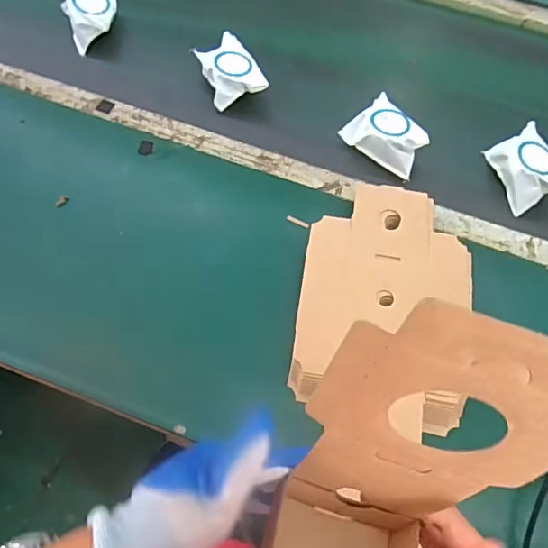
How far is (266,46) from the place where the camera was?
0.812 metres

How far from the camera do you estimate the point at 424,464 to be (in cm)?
27.4

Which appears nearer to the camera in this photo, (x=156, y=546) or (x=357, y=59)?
(x=156, y=546)

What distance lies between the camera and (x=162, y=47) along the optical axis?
80.5cm

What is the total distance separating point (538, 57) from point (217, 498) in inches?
34.71

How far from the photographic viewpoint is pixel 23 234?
2.058 ft

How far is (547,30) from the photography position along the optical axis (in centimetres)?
86.2

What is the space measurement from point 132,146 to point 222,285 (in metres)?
0.248

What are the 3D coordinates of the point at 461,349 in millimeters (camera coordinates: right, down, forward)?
(74, 30, 202)

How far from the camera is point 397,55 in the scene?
85.5 cm

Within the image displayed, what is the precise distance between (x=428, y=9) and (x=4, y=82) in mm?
695

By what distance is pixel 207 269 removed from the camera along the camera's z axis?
0.609 meters

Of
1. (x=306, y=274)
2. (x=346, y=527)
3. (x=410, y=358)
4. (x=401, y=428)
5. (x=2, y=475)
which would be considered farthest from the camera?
(x=2, y=475)

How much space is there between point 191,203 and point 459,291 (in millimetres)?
343

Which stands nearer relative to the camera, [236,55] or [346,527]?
[346,527]

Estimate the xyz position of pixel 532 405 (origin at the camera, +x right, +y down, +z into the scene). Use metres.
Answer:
(0.109, 0.055, 0.215)

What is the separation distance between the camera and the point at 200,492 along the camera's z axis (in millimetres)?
298

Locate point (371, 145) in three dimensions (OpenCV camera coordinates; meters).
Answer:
(0.135, -0.177, 0.704)

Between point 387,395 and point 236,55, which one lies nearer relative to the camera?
point 387,395

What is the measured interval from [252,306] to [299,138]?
0.287 metres

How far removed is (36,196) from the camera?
0.657 metres

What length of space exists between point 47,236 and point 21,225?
0.122ft

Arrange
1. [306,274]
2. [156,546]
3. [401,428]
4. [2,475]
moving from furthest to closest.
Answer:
[2,475] > [306,274] > [156,546] > [401,428]
